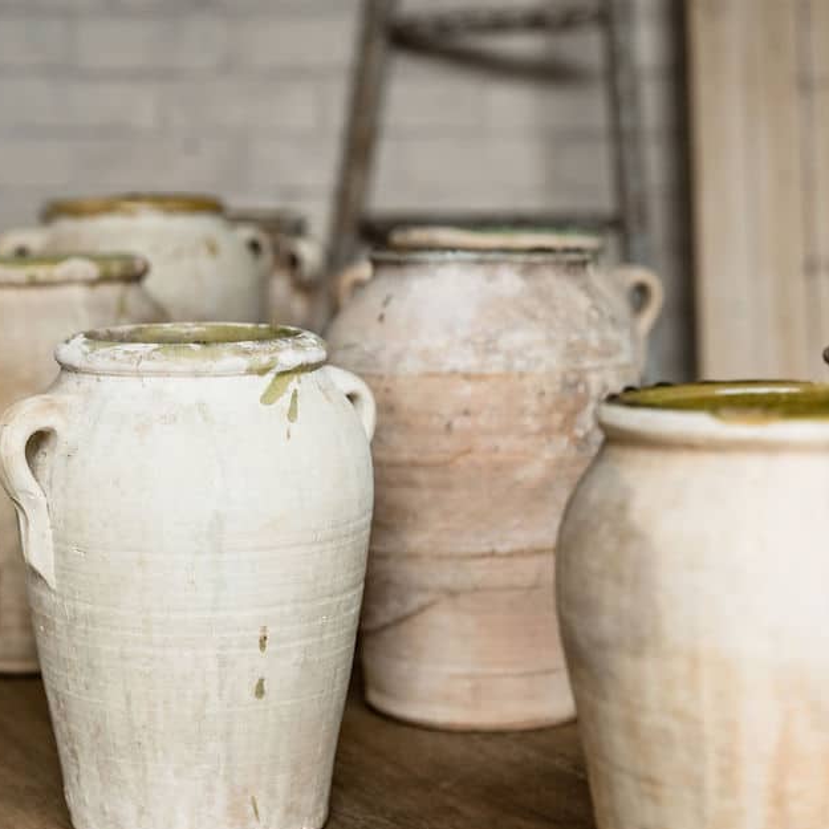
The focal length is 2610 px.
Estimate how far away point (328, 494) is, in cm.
176.5
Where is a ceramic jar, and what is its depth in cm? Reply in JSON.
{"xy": [192, 577], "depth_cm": 173.7}
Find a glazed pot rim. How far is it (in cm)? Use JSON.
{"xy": [192, 350], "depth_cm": 175.3}
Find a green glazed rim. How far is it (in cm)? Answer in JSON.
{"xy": [25, 271], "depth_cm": 217.4}
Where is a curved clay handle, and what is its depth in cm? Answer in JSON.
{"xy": [25, 478], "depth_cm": 175.9}
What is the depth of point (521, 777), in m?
1.96
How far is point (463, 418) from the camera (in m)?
2.01
